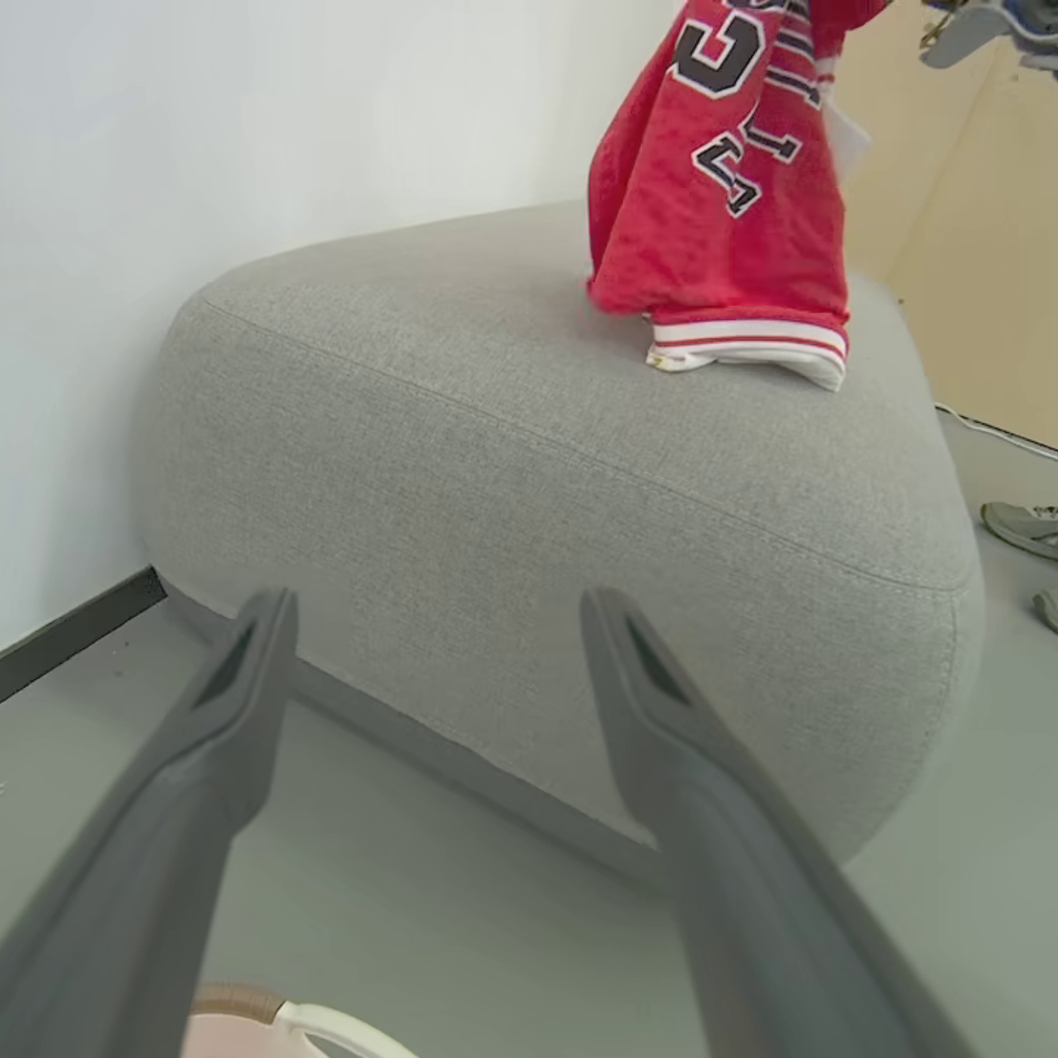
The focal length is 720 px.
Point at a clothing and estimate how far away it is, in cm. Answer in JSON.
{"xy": [719, 210], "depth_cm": 40.9}
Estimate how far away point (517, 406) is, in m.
0.396
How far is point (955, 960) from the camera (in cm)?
52.4
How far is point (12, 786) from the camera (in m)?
0.492
